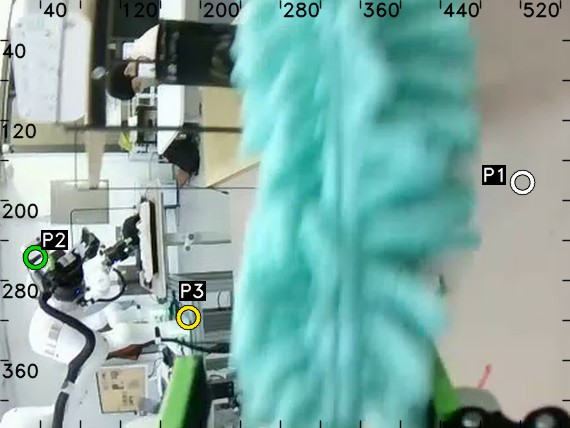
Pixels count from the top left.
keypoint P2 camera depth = 35.3 inches.
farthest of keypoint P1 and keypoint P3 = Keypoint P3.
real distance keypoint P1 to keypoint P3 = 86.9 inches.
